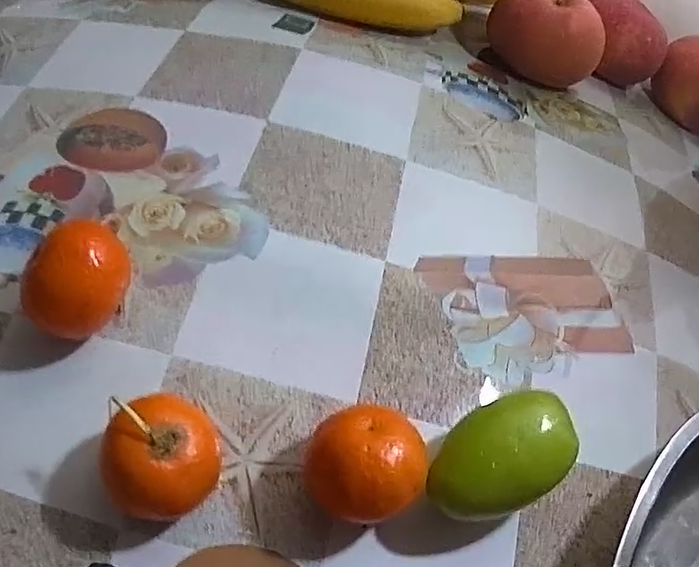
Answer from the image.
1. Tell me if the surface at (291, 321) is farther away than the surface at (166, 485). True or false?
true
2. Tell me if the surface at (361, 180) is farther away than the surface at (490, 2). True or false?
false
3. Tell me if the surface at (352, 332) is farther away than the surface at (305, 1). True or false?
false
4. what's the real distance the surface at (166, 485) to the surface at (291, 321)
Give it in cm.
8.1 cm
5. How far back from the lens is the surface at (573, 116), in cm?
31.4 cm
